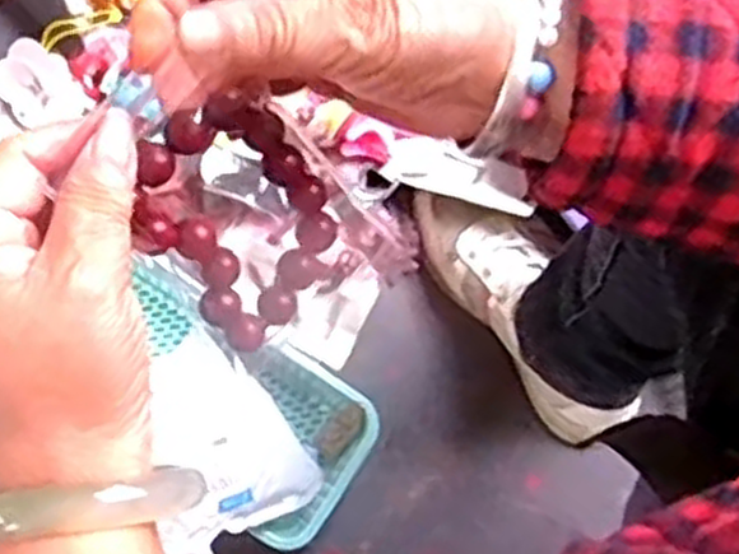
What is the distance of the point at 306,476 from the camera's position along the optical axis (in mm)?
777

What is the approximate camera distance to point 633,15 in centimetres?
30.7

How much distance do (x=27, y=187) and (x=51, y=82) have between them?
56.4 centimetres

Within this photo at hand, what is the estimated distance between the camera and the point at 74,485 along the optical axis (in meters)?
0.279

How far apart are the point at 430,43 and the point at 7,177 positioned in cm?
13.0

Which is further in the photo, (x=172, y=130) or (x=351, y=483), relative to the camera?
(x=351, y=483)

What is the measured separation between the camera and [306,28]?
28.9cm

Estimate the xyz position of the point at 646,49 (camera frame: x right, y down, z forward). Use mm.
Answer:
(79, -66, 306)

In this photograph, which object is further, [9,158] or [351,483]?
[351,483]

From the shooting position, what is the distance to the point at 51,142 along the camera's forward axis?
0.297 metres

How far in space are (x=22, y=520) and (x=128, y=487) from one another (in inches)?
1.23

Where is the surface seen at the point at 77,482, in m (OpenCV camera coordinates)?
(-0.083, 0.058, 0.279)

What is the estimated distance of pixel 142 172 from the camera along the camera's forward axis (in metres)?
0.311

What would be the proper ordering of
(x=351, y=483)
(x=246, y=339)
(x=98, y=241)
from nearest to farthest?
(x=98, y=241) < (x=246, y=339) < (x=351, y=483)

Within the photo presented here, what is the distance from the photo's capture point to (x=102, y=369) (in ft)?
0.900

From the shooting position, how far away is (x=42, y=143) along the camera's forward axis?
295mm

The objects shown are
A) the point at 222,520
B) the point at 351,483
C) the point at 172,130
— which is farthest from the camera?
the point at 351,483

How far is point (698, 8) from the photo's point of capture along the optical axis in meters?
0.309

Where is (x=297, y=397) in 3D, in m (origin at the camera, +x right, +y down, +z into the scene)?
(-0.058, 0.097, 0.808)

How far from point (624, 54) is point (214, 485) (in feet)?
1.567

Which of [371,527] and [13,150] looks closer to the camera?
[13,150]

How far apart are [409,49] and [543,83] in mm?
45

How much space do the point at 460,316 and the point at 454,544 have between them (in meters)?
0.179
